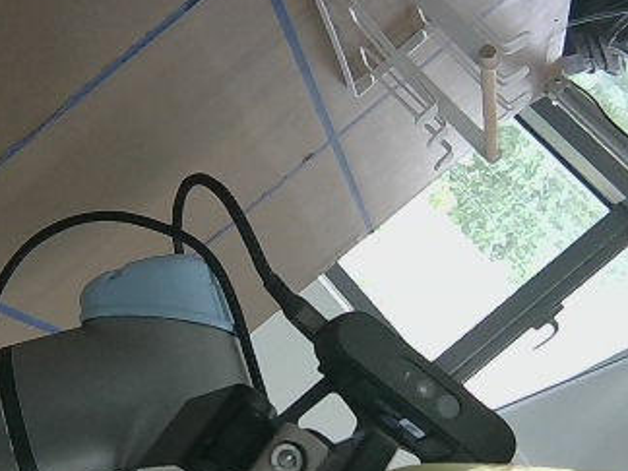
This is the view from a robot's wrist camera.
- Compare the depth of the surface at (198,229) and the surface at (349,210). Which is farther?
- the surface at (349,210)
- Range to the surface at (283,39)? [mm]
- 873 millimeters
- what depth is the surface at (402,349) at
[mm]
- 367 millimeters
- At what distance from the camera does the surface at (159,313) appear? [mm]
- 464 millimeters
